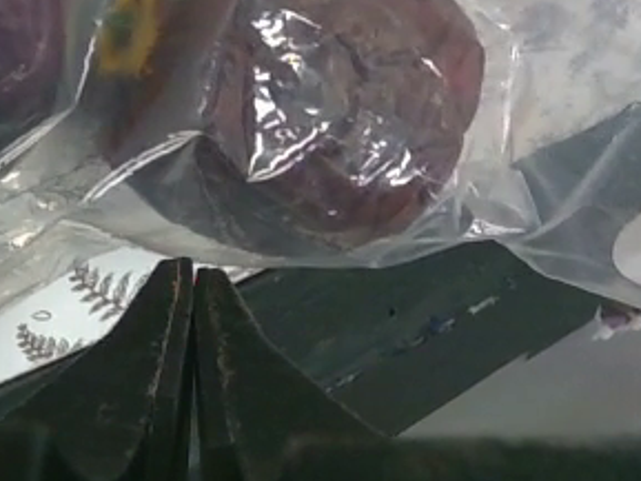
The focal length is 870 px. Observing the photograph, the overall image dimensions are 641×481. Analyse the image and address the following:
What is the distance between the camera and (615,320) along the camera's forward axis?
0.523m

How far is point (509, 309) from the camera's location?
0.399 m

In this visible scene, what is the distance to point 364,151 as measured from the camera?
5.93 inches

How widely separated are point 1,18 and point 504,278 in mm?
298

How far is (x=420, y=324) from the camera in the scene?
1.132 ft

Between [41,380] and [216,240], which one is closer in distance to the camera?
[216,240]

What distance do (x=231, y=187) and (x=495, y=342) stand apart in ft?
0.925

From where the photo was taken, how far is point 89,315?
211 millimetres

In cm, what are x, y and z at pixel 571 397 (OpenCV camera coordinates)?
(14.5, 9.1, 54.0)

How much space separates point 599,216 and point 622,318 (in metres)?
0.368

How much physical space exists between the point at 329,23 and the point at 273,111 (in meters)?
0.018

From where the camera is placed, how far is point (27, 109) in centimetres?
12.2

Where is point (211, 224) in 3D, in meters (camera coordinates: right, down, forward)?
(-0.020, -0.003, 0.155)

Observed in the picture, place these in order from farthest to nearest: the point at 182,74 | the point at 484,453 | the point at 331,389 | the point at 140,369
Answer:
1. the point at 331,389
2. the point at 182,74
3. the point at 140,369
4. the point at 484,453

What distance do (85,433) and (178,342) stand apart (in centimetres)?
3.0

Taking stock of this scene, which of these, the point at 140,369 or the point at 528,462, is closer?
the point at 528,462

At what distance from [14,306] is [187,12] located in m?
0.089

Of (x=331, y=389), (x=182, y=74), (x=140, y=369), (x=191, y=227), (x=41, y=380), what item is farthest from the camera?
(x=331, y=389)

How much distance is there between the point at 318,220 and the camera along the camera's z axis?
0.509 ft

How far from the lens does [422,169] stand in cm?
15.7

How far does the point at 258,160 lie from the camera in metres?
0.142

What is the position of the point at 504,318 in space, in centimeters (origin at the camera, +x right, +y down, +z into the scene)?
(8.0, 3.4, 40.3)

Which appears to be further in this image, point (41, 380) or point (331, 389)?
point (331, 389)
